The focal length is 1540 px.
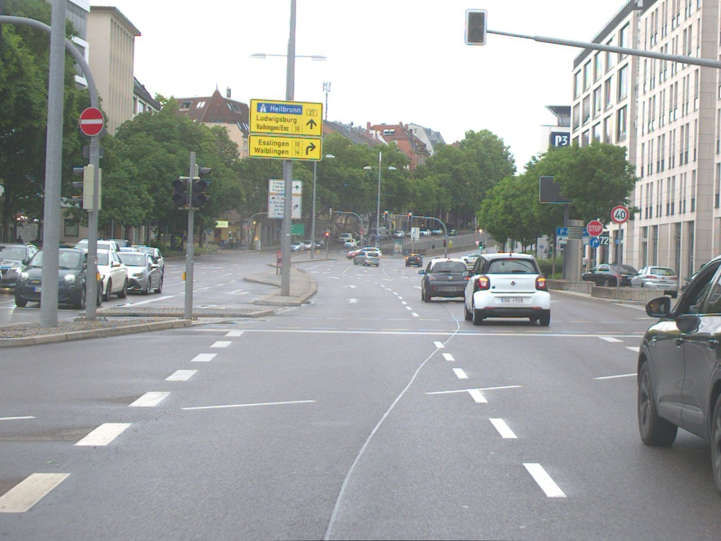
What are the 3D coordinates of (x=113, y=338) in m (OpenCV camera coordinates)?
(-4.04, 1.11, 25.28)

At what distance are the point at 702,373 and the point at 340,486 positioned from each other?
256 cm

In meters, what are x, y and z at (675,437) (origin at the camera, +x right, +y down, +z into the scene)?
(2.38, 1.25, 11.60)

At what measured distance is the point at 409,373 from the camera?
1923cm

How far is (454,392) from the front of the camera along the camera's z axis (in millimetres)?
17218

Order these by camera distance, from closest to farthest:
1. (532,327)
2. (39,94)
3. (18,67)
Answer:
1. (532,327)
2. (18,67)
3. (39,94)

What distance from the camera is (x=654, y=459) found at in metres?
11.7

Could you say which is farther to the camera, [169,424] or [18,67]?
[18,67]

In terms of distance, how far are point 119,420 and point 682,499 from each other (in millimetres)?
5748

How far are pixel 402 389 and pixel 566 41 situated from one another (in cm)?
1642

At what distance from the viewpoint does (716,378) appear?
998cm

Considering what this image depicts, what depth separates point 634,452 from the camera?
12.0m

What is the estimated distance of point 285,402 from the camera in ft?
52.2

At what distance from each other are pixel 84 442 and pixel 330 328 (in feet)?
53.5

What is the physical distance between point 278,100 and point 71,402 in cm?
3839

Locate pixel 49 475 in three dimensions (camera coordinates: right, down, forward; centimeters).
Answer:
(-213, 139, 1061)

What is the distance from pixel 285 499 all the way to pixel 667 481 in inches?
107

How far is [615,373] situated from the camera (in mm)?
19415

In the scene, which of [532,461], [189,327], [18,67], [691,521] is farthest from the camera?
[18,67]

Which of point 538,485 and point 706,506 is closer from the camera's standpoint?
point 706,506

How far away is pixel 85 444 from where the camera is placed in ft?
40.1

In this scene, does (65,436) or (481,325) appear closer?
(65,436)

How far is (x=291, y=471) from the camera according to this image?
36.0ft
